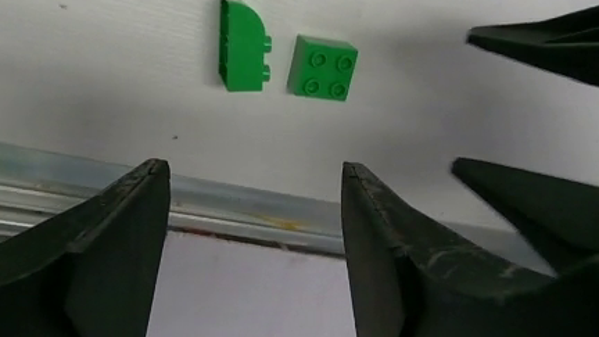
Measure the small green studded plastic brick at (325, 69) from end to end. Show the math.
Physical span: about 3.5 cm
Opposite edges: (292, 64), (352, 74)
Span in the image = sqrt((352 - 292)^2 + (74 - 64)^2) = 61 px
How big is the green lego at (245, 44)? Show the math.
Physical span: about 4.6 cm
Opposite edges: (245, 3), (245, 90)
Span in the image = 90 - 3 = 87 px
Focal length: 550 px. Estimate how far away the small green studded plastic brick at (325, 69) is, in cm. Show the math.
Distance from the camera = focal length * physical span / span in the image = 550 * 3.5 / 61 = 31.6 cm
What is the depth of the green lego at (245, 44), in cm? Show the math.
Distance from the camera = focal length * physical span / span in the image = 550 * 4.6 / 87 = 29.1 cm
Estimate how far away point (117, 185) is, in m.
0.123
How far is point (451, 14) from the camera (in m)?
0.335
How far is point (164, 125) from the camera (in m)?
0.318
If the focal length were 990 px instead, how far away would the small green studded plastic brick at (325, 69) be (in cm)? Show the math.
Distance from the camera = focal length * physical span / span in the image = 990 * 3.5 / 61 = 56.8 cm
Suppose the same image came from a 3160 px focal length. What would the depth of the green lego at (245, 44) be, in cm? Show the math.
Distance from the camera = focal length * physical span / span in the image = 3160 * 4.6 / 87 = 167.1 cm
